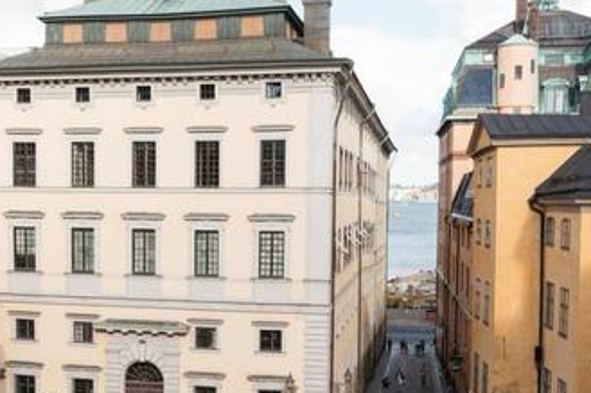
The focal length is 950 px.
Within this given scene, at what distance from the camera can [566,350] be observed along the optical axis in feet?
108

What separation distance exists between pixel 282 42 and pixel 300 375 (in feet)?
44.6

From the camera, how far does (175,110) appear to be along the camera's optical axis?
1531 inches

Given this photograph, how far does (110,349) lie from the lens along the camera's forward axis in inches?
1530

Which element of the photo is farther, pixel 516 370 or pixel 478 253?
pixel 478 253

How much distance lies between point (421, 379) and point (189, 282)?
1095 inches

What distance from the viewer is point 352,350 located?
162ft

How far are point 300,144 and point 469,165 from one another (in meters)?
32.8

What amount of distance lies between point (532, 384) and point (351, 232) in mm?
13575

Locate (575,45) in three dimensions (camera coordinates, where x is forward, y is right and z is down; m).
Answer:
(79.77, 22.25, -11.94)

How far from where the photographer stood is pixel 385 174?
80.0 m

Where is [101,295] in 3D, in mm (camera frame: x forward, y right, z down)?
(39122, -8101, 4109)

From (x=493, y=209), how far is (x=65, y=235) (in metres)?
17.5

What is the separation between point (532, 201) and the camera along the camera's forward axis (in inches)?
1454

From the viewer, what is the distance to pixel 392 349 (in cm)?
7552

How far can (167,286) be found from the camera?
38701 millimetres

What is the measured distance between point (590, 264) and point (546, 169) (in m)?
6.09

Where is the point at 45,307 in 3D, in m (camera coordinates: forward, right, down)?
(39.50, -10.59, 4.70)

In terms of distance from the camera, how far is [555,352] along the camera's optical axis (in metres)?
34.2
